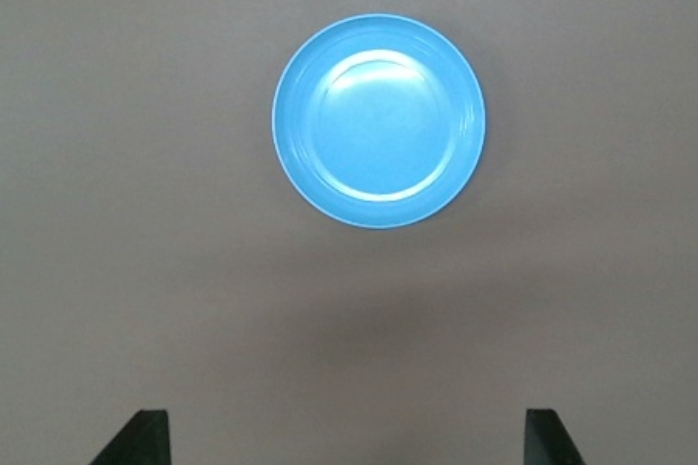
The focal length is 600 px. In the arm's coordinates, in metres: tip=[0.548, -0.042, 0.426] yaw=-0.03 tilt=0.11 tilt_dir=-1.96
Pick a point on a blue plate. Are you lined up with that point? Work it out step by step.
Blue plate: at (376, 109)
Where the gripper would land: (393, 176)
Error right in the picture: about -0.015 m
Error up in the picture: about 0.064 m
Picture right, in the arm's axes = (cos(yaw), sin(yaw)) = (cos(-0.03), sin(-0.03)) = (1.000, -0.030)
Picture up, in the arm's axes = (-sin(yaw), cos(yaw)) = (0.030, 1.000)
Move = error right * picture right + error up * picture up = -0.015 * (1.000, -0.030) + 0.064 * (0.030, 1.000) = (-0.013, 0.064) m
Target = tip + move = (0.548, -0.042) + (-0.013, 0.064) = (0.535, 0.022) m
Length of the move = sqrt((-0.013)^2 + 0.064^2) = 0.065 m
Lined up (within 0.02 m)? 0.065 >= 0.02, so no
